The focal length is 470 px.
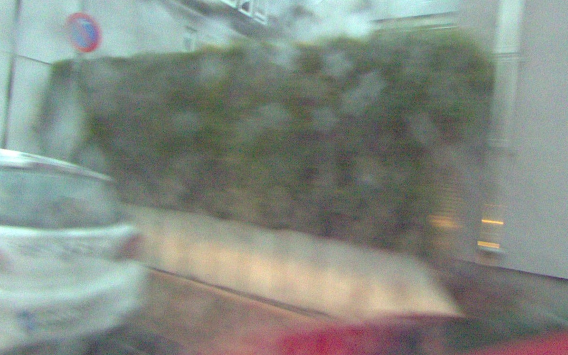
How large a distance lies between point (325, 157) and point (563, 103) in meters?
2.46

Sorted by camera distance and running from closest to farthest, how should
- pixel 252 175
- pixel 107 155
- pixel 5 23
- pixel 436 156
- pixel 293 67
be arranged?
1. pixel 436 156
2. pixel 293 67
3. pixel 252 175
4. pixel 107 155
5. pixel 5 23

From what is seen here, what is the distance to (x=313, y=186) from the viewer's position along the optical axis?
479 cm

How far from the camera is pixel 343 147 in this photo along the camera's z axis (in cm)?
457

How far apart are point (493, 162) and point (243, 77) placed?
2.86 m

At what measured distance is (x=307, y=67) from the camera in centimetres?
482

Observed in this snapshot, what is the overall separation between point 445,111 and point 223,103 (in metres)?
2.52

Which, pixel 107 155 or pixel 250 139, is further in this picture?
pixel 107 155

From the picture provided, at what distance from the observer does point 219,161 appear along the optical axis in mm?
5554

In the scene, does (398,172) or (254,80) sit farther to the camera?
(254,80)

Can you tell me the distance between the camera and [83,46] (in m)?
7.35

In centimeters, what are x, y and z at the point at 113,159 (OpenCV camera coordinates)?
(-238, -24, 672)

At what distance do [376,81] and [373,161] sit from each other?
727 millimetres

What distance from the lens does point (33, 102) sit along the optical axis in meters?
12.2

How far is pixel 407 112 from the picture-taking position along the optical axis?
13.8ft

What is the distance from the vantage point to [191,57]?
5852mm

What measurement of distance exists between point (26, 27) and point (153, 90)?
7720 mm

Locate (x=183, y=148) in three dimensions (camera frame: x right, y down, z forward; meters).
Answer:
(-1.23, -0.34, 5.85)

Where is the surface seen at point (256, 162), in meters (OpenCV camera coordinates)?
(-0.30, -0.16, 5.18)

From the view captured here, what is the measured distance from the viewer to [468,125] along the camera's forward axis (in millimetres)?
4375

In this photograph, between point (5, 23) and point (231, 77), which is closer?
point (231, 77)

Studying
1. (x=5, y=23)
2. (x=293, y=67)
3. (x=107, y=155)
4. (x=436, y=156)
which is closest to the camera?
(x=436, y=156)

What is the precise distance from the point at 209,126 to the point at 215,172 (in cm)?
52
